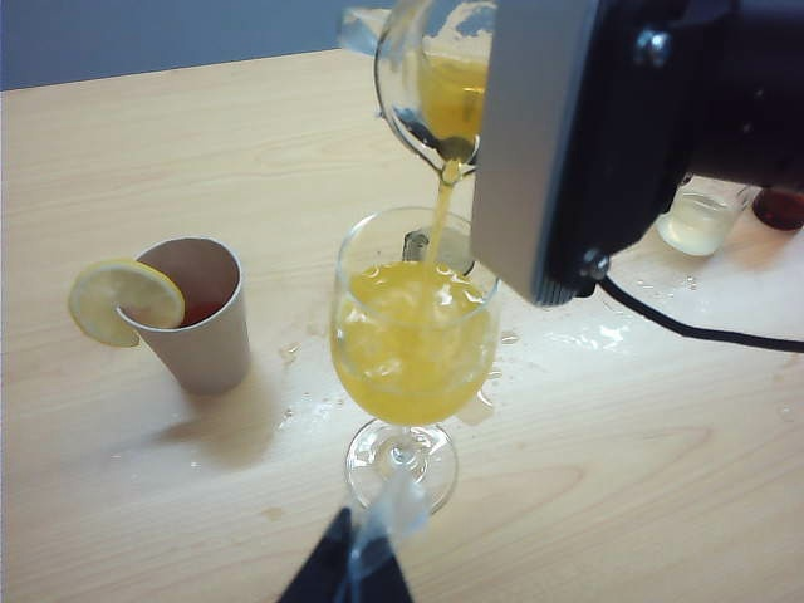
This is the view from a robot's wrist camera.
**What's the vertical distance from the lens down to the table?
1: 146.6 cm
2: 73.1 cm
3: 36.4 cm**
3: 36.4 cm

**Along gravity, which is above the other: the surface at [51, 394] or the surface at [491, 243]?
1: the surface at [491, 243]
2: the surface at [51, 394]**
1: the surface at [491, 243]

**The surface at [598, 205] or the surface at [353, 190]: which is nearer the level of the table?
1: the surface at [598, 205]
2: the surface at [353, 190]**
2: the surface at [353, 190]

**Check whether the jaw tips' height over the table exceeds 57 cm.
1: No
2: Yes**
1: No

